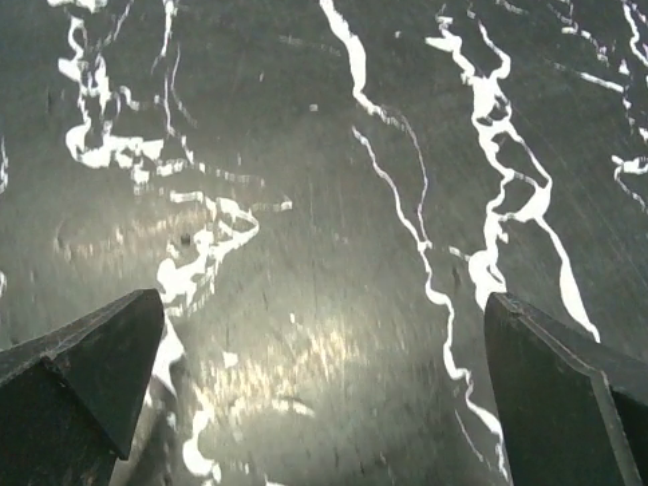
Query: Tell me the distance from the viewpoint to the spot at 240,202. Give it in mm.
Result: 190 mm
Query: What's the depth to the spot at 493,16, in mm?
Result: 225 mm
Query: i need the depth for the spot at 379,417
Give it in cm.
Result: 16.9 cm
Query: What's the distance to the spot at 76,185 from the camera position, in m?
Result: 0.188 m
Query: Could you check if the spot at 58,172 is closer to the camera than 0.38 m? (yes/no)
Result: yes
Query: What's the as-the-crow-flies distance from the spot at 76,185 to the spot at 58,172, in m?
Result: 0.008 m
